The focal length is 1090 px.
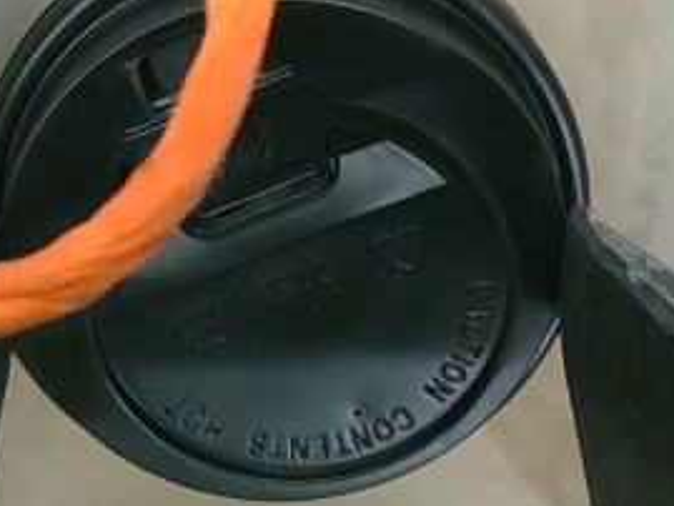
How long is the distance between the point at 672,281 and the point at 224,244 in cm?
5.7

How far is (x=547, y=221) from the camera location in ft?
0.489

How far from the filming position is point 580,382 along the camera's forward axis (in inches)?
5.45

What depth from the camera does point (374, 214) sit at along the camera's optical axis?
14.5 centimetres

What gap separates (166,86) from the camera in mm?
134

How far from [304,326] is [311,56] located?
3.8 centimetres

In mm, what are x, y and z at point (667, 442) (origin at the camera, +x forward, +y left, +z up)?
(107, -31, -18)

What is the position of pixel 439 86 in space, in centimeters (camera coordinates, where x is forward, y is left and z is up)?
(13.9, -1.3, 2.2)

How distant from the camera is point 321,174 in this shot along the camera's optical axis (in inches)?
5.58

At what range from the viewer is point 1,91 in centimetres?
13.8

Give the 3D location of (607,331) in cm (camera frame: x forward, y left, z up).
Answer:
(12.6, -3.1, -0.9)

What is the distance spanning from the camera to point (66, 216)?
139 mm

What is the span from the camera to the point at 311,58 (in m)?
0.135

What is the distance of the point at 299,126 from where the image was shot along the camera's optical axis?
139 mm

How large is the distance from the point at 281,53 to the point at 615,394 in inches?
2.22

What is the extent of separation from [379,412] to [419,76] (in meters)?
0.048
